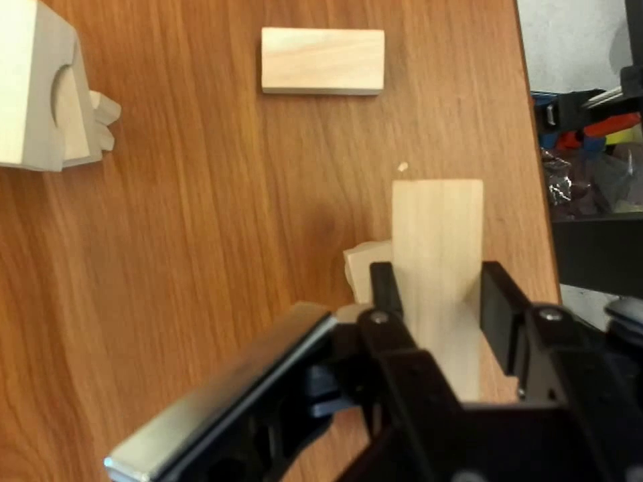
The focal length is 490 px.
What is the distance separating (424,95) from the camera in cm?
26.4

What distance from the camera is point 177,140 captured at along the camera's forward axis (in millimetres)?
264

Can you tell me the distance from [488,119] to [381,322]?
0.595 feet

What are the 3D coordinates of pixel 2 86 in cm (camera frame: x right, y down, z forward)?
(-11.6, -5.6, 18.9)

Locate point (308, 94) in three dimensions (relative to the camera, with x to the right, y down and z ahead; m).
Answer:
(-0.007, -0.078, 0.264)

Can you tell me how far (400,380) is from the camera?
0.305ft

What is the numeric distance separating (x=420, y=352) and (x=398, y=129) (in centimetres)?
18.4

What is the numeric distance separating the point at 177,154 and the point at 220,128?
0.086 ft

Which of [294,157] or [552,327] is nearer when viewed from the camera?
[552,327]

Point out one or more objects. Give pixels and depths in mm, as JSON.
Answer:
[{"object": "tiny wood chip", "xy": [404, 167], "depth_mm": 265}]

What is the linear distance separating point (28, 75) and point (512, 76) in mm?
227

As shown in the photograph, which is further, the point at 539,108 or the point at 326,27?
the point at 539,108

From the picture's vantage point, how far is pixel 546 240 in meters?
0.266

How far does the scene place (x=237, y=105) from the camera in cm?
26.4

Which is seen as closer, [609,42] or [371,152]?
[371,152]

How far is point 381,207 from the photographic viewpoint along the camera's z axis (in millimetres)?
265

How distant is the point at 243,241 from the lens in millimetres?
265

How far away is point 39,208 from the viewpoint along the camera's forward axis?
0.263 metres
